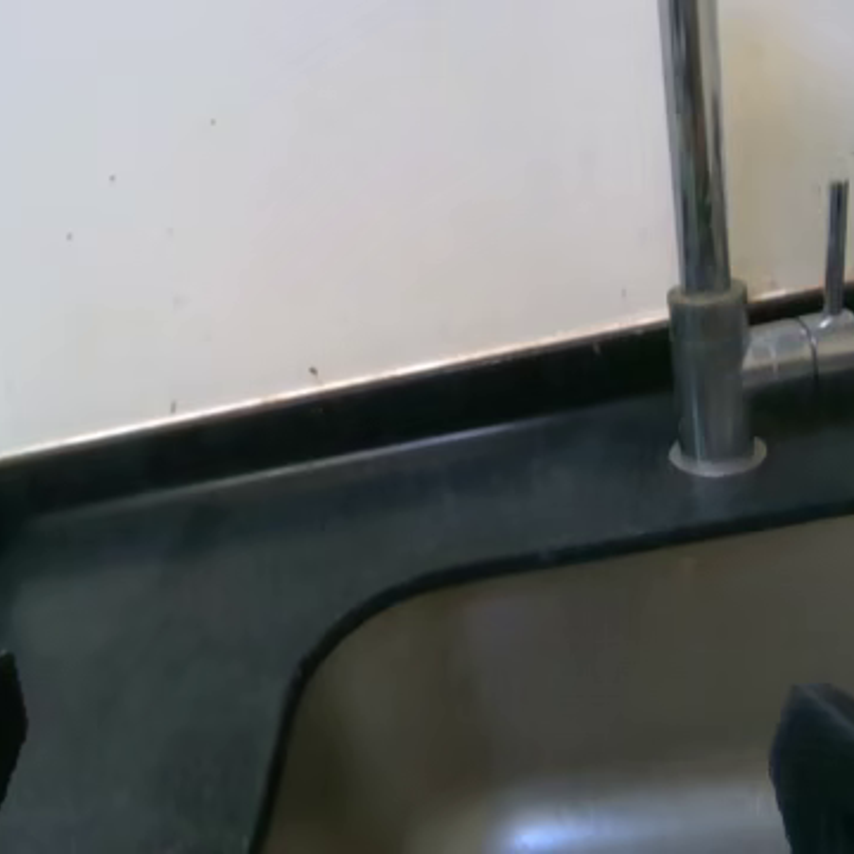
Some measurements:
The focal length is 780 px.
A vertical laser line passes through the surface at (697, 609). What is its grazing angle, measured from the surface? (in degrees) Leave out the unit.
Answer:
4
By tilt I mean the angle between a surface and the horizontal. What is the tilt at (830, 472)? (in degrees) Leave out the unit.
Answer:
0
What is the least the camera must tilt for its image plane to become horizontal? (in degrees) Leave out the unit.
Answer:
63
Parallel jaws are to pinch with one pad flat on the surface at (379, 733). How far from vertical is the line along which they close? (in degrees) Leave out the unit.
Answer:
86
